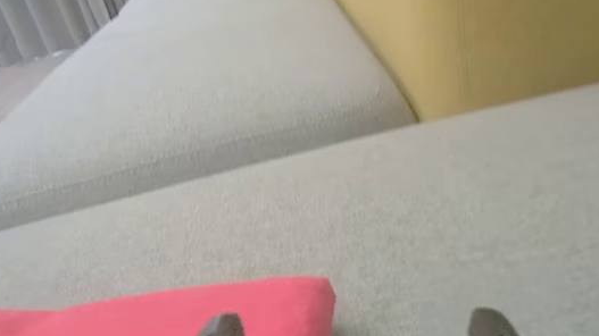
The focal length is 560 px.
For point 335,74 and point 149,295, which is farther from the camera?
Point 335,74.
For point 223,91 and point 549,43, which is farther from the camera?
Point 223,91.
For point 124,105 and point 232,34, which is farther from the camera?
Point 232,34.
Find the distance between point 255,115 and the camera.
616 mm.
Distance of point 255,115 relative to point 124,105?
169 mm.
